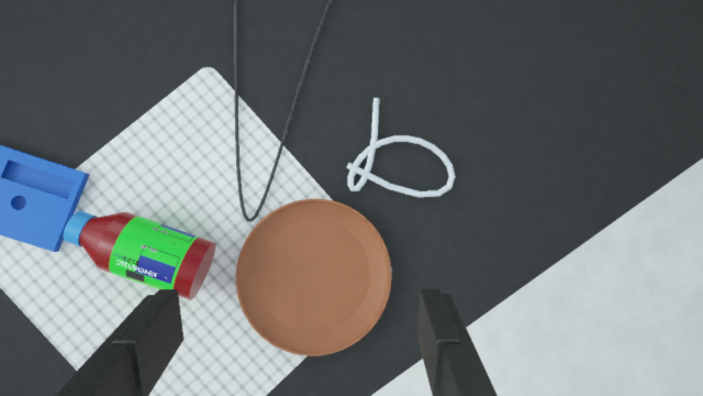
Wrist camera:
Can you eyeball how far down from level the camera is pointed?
82°
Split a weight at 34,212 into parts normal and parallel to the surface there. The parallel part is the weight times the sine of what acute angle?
0°
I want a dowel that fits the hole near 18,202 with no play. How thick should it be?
1.4 cm
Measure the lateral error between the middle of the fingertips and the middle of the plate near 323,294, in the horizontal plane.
1.7 cm
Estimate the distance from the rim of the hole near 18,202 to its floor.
0.6 cm
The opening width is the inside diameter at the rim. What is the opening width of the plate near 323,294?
14.8 cm
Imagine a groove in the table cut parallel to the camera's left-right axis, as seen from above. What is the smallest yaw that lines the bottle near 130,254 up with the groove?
20°
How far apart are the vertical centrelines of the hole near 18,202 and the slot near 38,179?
2.7 cm
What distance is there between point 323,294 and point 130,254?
18.0 cm
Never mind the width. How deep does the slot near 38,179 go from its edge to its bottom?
0.7 cm
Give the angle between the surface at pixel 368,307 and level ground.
22°
